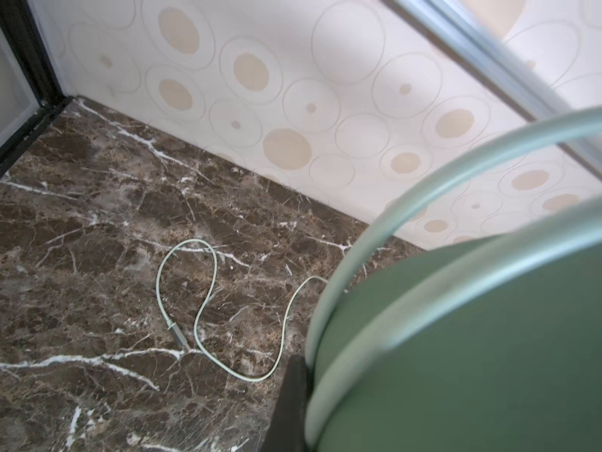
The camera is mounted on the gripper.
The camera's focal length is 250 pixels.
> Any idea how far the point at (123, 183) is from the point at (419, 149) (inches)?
Approximately 21.8 inches.
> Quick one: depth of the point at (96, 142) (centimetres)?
I'd estimate 47.3 centimetres.
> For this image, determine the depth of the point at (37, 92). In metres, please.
The point at (37, 92) sits about 0.474 metres away.
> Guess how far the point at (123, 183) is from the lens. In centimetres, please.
Looks like 46.6 centimetres.
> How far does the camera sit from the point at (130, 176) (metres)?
Roughly 0.476 metres.
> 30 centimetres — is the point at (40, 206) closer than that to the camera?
no
